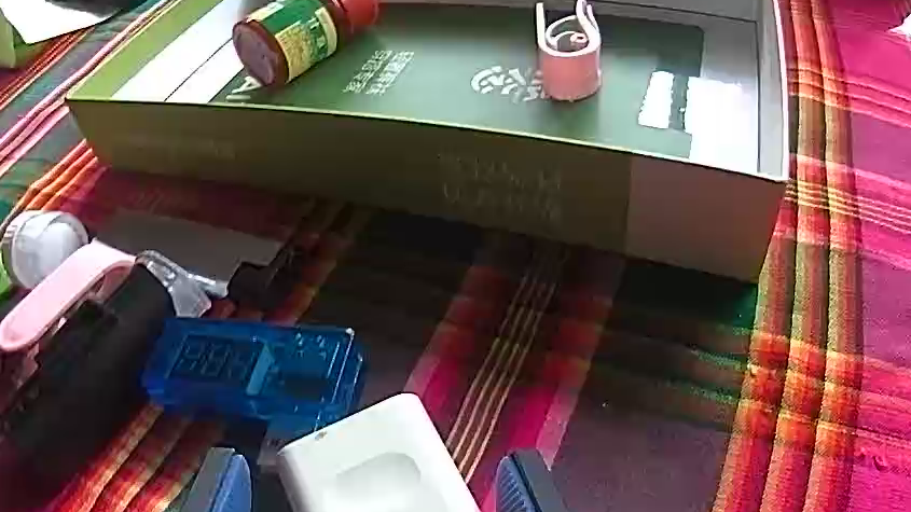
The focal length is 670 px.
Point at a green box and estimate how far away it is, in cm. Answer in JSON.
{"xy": [372, 165], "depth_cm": 18.4}
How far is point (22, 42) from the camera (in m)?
0.367
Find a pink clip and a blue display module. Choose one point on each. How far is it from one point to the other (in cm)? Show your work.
Pink clip: at (568, 57), depth ≈ 20.1 cm
Blue display module: at (253, 370), depth ≈ 15.5 cm
Offset across the image ≈ 13.4 cm
Depth offset = 20.1 - 15.5 = 4.6 cm
Total distance = √(offset across the image² + depth offset²) = √(13.4² + 4.6²) = 14.2 cm
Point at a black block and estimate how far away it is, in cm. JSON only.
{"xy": [81, 375], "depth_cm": 15.8}
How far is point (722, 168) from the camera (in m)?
0.131
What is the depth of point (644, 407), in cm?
13.9
